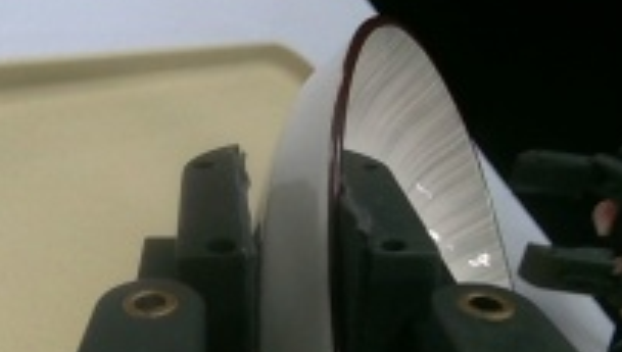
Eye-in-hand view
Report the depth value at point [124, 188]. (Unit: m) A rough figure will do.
0.23
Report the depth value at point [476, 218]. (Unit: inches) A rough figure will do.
9
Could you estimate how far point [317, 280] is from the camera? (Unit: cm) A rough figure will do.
9
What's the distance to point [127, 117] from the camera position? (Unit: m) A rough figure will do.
0.26
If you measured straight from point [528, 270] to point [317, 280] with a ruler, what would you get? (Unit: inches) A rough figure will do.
11
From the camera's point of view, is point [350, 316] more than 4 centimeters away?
yes
